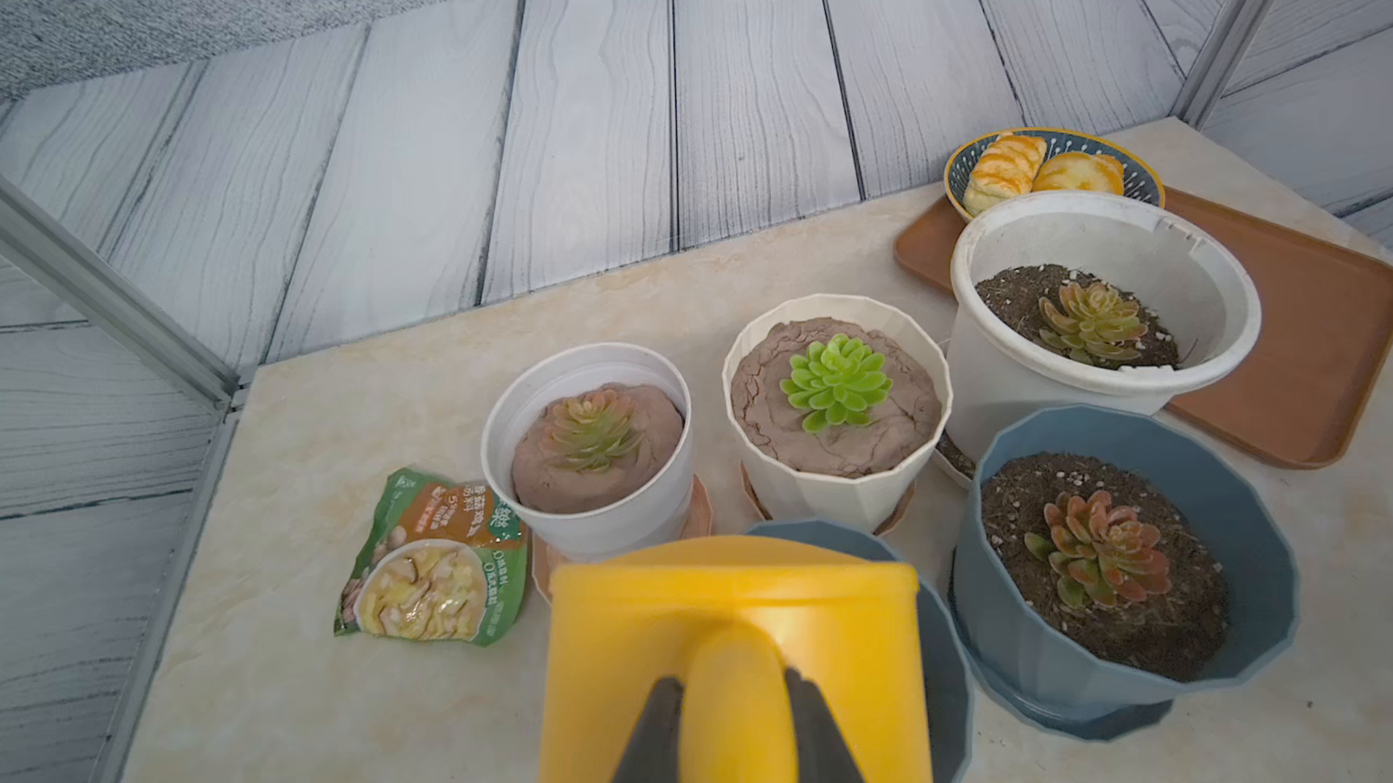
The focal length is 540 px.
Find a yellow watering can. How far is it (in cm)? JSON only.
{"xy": [735, 688], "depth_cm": 6.5}
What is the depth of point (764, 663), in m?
0.069
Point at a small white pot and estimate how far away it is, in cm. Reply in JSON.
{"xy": [793, 493], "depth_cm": 30.8}
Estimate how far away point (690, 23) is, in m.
0.486
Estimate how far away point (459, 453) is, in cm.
47.2
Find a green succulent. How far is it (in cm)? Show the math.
Position in the image: (837, 383)
Edge pixels: (787, 394), (883, 373)
Span in the image = √((883 - 787)² + (394 - 373)²) = 98 px
Physical span ≈ 5.8 cm
Distance from the camera = focal length × physical span / span in the image = 540 × 5.8 / 98 = 32.0 cm
